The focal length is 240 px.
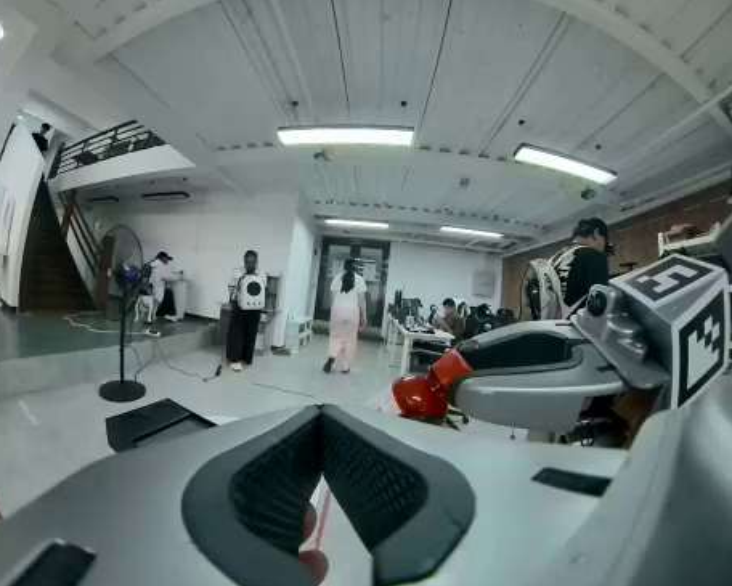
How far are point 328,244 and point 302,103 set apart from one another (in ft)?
11.39

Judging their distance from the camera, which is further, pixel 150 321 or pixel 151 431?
pixel 150 321

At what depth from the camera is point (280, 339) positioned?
3939 millimetres

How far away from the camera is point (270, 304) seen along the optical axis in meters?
3.84

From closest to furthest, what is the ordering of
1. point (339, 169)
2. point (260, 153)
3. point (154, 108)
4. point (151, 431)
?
point (151, 431)
point (154, 108)
point (260, 153)
point (339, 169)

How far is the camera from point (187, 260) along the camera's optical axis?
390.7cm

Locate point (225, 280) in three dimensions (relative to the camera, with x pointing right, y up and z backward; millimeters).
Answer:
(-2523, 217, -3907)

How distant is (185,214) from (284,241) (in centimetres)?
234.1

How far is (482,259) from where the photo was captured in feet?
17.62

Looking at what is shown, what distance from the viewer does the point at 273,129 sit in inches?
90.60

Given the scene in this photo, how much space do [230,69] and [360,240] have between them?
13.493 feet

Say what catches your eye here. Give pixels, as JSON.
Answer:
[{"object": "narrow point", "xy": [320, 427]}]

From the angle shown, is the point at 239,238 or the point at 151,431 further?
the point at 239,238

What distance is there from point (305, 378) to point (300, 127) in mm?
2844

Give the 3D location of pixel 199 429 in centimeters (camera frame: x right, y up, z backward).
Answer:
(-41.2, -36.2, -48.9)

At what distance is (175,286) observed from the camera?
3.44 meters

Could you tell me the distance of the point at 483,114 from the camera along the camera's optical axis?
1950 mm

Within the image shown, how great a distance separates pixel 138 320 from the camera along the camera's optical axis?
2.75 metres
